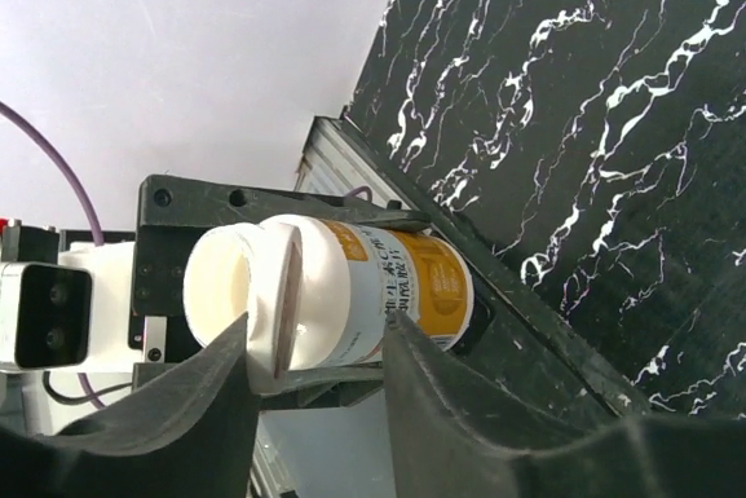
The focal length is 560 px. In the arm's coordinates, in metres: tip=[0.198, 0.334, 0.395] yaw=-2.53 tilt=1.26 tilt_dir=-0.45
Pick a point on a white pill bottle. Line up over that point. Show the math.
White pill bottle: at (367, 270)
Spot straight below the gripper: (322, 319)
Gap right in the image ≈ -0.009 m (as if seen from straight overhead; perspective puts the point's pixel right of the landing spot)
Gap up in the image ≈ 0.014 m
Image right, in the arm's axes = (cos(yaw), sin(yaw)) = (cos(-2.53), sin(-2.53)) = (-0.819, -0.574)
Image up, in the arm's axes = (-sin(yaw), cos(yaw)) = (0.574, -0.819)
Move = gap right × image right + gap up × image up = -0.009 × (-0.819, -0.574) + 0.014 × (0.574, -0.819) = (0.015, -0.006) m
Goal = tip + move = (0.198, 0.334) + (0.015, -0.006) = (0.213, 0.328) m
Distance to move = √(0.015² + (-0.006)²) = 0.016 m
Lined up to begin with (within 0.02 m)? 0.016 < 0.02, so yes
